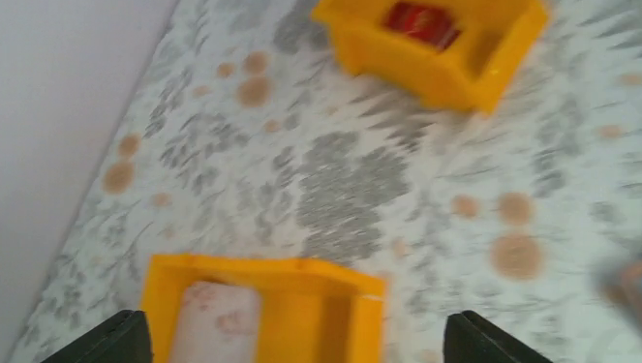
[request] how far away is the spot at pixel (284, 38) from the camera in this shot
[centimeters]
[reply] 49.1 centimeters
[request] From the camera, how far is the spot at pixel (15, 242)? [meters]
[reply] 0.385 meters
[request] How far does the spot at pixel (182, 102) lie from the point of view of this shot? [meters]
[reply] 0.482 meters
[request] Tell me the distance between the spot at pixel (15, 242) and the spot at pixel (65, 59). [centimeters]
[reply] 19.0 centimeters
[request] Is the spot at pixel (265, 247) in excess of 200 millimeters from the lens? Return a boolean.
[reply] True
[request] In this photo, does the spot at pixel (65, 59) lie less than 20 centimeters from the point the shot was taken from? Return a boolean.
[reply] False
